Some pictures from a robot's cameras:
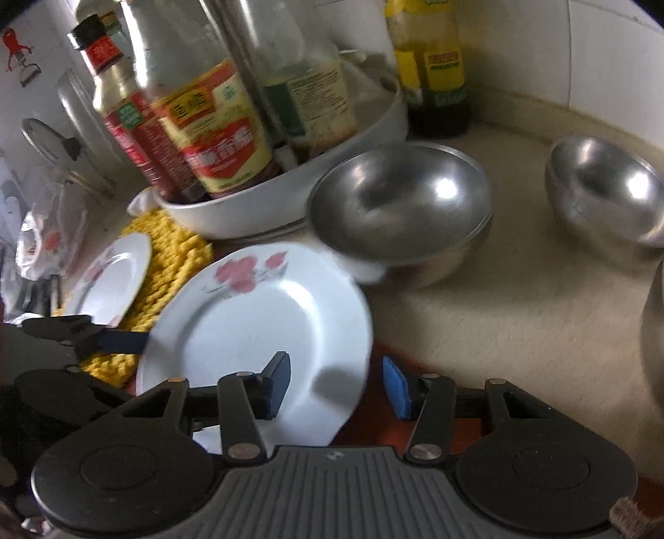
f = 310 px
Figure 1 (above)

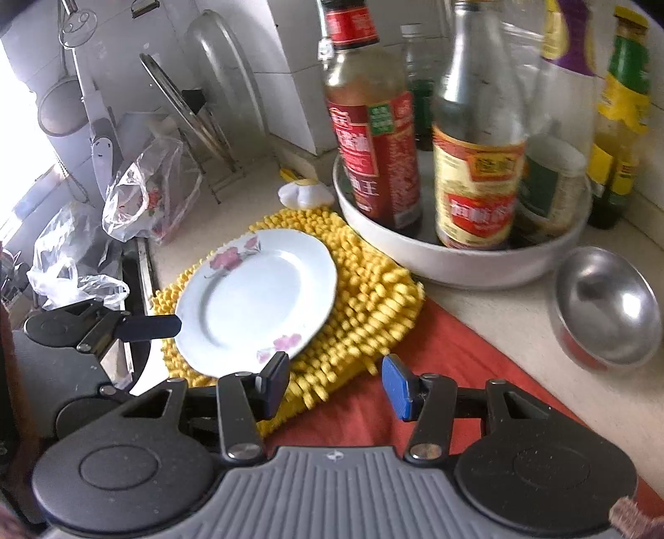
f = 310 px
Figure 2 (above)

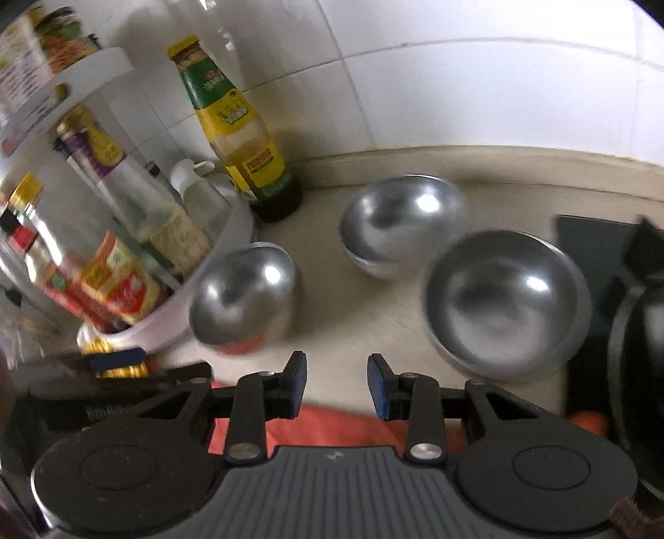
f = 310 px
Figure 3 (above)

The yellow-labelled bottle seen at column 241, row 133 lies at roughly 295 mm from the camera.
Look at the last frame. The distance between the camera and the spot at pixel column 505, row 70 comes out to 205 mm.
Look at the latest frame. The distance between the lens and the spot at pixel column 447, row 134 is 293 mm.
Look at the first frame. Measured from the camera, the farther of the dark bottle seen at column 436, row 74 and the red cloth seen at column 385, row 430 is the dark bottle.
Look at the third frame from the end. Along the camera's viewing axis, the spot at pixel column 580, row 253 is 170 mm out.
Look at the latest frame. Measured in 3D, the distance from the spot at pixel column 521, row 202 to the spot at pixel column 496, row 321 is 162 mm.
